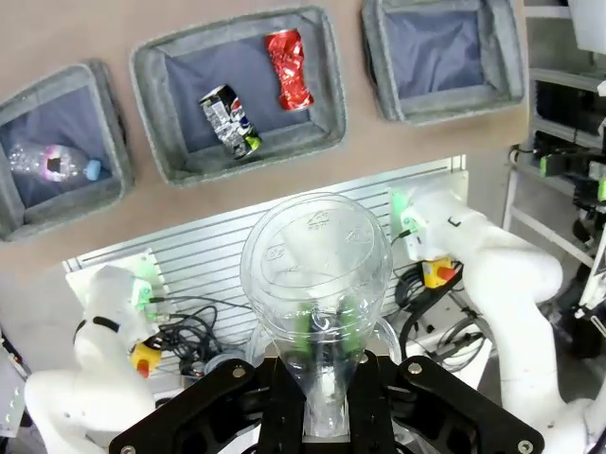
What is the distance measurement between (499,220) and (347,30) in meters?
1.942

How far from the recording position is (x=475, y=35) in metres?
0.531

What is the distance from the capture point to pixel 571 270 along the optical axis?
100.92 inches

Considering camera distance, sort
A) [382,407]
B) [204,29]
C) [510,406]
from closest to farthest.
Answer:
[382,407]
[204,29]
[510,406]

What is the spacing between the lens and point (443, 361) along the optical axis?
40.68 inches

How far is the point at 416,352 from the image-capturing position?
0.965m

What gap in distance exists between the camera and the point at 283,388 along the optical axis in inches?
3.72

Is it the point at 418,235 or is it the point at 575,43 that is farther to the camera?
the point at 575,43

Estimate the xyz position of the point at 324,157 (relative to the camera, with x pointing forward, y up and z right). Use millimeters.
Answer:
(589, 131, 29)

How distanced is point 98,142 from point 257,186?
0.283m

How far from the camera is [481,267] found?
54.0cm

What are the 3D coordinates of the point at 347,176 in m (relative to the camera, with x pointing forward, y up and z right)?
(0.616, 0.103, 0.073)

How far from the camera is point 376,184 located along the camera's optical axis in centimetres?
80.2

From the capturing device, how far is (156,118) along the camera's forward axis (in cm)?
46.7

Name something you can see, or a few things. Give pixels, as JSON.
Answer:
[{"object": "cup", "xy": [317, 260]}]

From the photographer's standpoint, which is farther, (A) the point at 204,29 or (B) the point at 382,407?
(A) the point at 204,29

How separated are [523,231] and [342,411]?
2489mm

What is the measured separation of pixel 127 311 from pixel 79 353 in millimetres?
168
